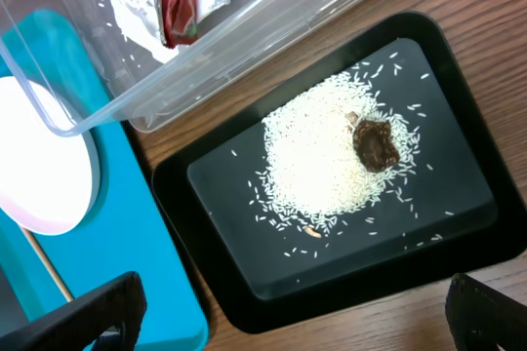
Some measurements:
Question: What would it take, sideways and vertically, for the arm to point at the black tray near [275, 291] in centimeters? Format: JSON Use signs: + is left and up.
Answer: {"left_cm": 2.0, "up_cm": -17.8}

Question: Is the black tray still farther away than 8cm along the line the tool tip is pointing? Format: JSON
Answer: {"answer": true}

